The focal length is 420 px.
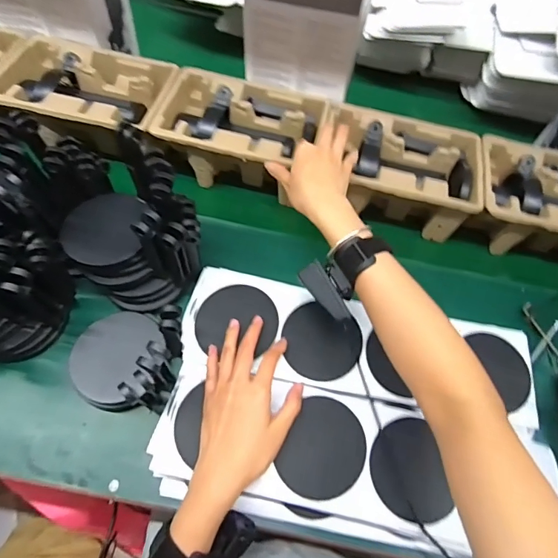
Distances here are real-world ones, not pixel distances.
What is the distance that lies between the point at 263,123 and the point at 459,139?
0.960 ft

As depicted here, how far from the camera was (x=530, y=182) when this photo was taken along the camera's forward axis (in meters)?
0.55

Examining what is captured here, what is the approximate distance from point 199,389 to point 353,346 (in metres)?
0.18

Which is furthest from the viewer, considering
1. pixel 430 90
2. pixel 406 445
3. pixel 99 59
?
pixel 430 90

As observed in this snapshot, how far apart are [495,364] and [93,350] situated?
1.530ft

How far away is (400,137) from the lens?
1.879ft

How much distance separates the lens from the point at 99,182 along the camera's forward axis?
0.53 m

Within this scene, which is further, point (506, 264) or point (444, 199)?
point (506, 264)

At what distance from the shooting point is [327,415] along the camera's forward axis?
1.517 feet

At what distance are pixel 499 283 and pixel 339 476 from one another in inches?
14.51

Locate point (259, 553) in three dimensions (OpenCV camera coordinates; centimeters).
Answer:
(-1.9, 29.6, 48.8)

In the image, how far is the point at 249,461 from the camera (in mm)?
397

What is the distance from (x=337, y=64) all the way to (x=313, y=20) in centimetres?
6.7

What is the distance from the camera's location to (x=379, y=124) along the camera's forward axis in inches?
22.71

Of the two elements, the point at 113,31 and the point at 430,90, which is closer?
the point at 113,31

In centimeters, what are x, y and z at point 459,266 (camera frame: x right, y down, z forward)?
(28.4, -2.0, 63.7)

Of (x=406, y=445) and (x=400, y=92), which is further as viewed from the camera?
(x=400, y=92)

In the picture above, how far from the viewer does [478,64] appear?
0.73 metres

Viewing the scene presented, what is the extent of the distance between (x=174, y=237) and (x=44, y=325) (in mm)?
198

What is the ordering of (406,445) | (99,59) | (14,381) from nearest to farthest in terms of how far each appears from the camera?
(406,445) → (14,381) → (99,59)

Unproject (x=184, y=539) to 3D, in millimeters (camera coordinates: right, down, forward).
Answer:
(-78, 217, 382)

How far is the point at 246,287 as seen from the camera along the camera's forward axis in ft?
1.72

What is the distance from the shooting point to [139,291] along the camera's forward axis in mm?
522
